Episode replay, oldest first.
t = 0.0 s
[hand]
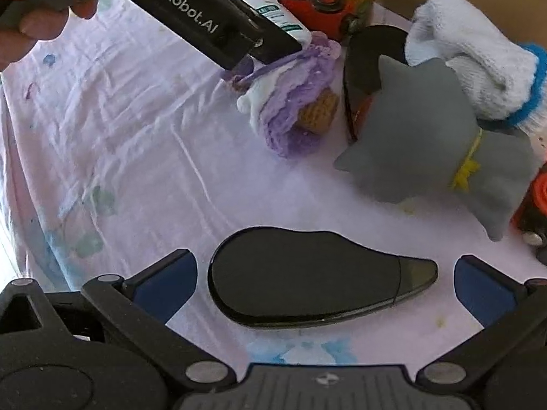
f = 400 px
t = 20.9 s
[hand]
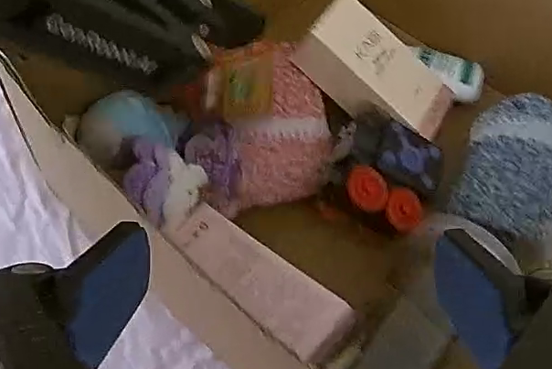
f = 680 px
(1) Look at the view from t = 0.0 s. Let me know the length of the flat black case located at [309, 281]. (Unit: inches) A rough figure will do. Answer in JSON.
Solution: {"result_in": 4}
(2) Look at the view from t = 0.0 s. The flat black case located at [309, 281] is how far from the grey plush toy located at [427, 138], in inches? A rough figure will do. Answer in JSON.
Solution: {"result_in": 3}
